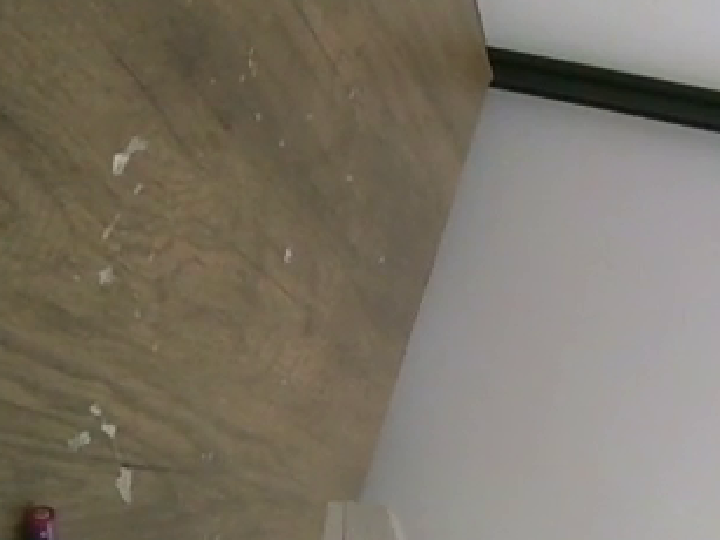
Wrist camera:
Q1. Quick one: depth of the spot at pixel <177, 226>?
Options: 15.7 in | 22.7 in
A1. 15.7 in

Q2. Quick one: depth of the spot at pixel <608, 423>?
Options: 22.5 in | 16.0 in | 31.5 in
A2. 31.5 in

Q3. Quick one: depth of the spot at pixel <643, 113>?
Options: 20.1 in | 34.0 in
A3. 34.0 in

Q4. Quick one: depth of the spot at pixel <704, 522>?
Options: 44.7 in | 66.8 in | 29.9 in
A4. 29.9 in

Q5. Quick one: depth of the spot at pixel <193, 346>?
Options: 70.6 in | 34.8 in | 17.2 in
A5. 17.2 in

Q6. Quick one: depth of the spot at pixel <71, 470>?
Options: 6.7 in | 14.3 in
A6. 14.3 in

